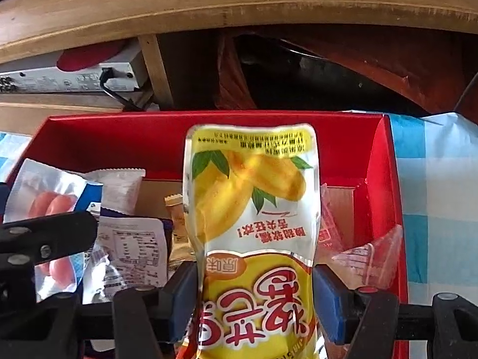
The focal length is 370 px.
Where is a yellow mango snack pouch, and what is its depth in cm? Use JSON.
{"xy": [253, 218], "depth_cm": 15.1}
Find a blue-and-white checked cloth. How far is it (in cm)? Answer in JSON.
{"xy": [465, 228], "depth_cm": 24.4}
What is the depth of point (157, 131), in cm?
27.7
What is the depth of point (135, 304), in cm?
8.7
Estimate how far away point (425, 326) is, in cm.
8.2
